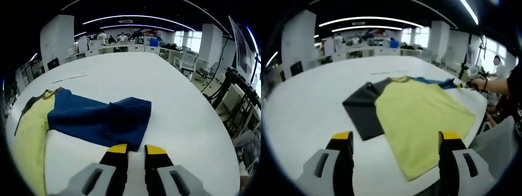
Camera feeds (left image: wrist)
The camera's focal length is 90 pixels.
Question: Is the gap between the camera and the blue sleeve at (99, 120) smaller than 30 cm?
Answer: yes

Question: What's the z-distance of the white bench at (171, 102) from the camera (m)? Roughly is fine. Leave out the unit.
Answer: 0.20

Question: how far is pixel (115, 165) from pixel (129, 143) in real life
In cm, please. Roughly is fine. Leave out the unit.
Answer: 6

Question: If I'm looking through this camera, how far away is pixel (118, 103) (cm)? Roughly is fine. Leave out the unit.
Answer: 16

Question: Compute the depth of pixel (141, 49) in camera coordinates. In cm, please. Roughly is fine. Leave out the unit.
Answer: 180

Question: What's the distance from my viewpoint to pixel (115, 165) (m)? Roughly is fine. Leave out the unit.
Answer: 0.06

